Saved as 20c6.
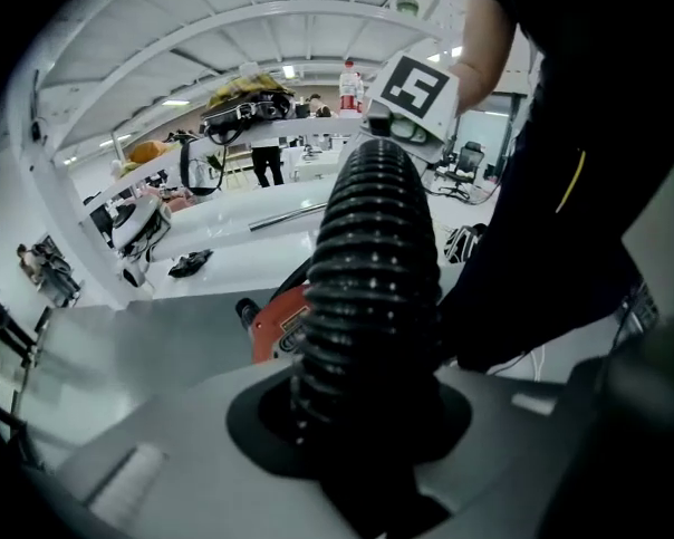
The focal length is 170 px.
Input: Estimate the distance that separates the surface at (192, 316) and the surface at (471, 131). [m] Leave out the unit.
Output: 5.73
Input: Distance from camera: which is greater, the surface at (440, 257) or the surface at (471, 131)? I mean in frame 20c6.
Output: surface at (471, 131)
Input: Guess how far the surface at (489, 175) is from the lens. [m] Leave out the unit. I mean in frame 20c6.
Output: 2.68
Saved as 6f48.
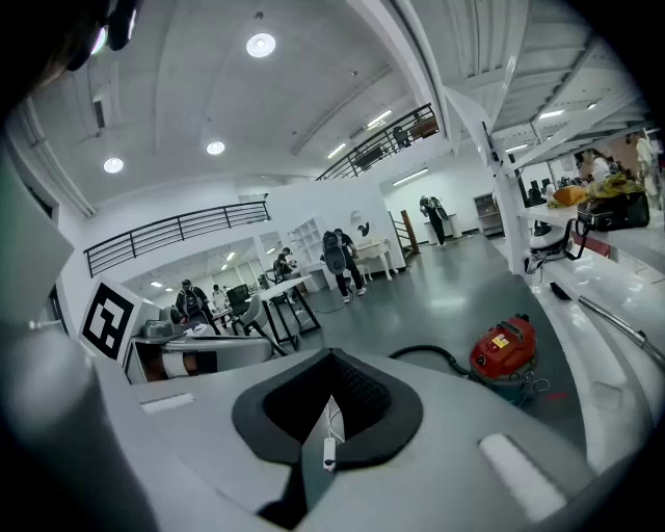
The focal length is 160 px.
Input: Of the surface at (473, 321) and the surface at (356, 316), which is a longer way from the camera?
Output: surface at (356, 316)
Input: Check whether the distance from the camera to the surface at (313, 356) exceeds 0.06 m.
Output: Yes.
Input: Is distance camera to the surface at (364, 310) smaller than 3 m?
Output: Yes.
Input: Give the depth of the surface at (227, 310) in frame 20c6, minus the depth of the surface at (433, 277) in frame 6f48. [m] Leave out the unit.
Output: -1.44
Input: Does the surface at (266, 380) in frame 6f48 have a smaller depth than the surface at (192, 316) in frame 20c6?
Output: Yes.
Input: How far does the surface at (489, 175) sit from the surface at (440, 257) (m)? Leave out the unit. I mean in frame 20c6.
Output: 3.39
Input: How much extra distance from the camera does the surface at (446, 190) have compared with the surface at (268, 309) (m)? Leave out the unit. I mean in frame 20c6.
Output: 2.48
